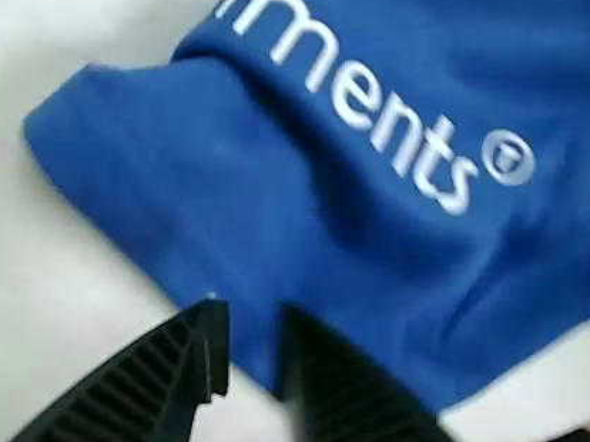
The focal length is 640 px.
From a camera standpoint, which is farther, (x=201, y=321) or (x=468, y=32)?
(x=468, y=32)

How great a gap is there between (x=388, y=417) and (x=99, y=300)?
0.374ft

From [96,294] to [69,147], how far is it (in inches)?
1.87

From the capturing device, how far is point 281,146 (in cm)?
16.4

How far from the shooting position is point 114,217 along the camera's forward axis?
0.541ft

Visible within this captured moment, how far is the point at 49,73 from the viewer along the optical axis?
157 millimetres

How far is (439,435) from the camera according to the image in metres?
0.093

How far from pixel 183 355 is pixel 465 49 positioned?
0.104 meters

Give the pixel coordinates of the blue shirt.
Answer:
(402, 173)

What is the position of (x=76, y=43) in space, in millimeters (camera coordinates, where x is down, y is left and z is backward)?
(-43, 53, -154)

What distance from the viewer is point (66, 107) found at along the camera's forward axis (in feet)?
0.512

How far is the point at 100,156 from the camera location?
159mm

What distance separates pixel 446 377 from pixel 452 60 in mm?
90

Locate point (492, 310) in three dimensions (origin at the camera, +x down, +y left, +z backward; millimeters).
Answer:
(26, -57, -189)

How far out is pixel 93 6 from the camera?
0.497 feet

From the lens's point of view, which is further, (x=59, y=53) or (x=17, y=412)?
(x=17, y=412)

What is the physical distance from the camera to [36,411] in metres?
0.201

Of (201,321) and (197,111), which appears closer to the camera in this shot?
(201,321)
